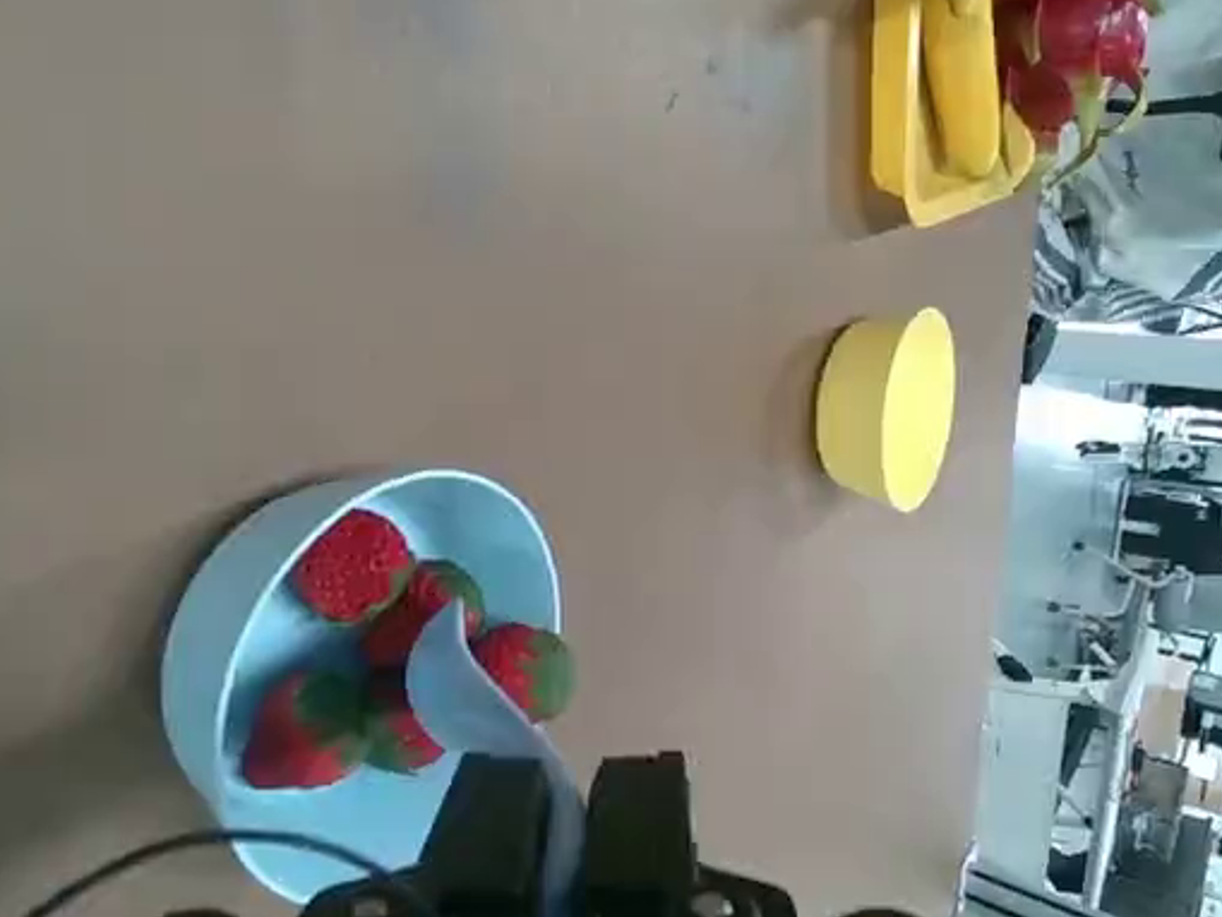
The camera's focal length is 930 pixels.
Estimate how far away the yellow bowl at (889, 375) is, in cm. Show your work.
Real size ≈ 9.9 cm
Opposite edges: (885, 322), (885, 502)
Apparent size = 502 - 322 = 180 px
Distance from the camera = focal length × real size / apparent size = 930 × 9.9 / 180 = 51.1 cm
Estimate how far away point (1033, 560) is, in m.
4.93
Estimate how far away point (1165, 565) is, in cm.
607.5
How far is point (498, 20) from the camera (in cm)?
29.5
